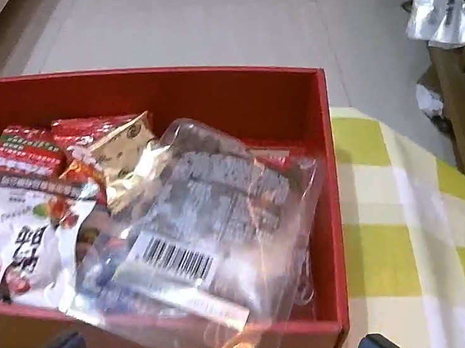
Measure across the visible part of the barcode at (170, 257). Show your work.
True size ≈ 3.6 cm
Edges: (135, 245), (211, 271)
Apparent size = √((211 − 135)² + (271 − 245)²) = 80 px
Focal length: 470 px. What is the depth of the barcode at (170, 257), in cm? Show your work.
Distance from the camera = focal length × true size / apparent size = 470 × 3.6 / 80 = 21.1 cm
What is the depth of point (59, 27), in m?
0.959
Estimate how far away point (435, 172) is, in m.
0.360
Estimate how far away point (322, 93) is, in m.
0.279
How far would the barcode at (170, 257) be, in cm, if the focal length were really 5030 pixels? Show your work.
Distance from the camera = focal length × true size / apparent size = 5030 × 3.6 / 80 = 226.3 cm
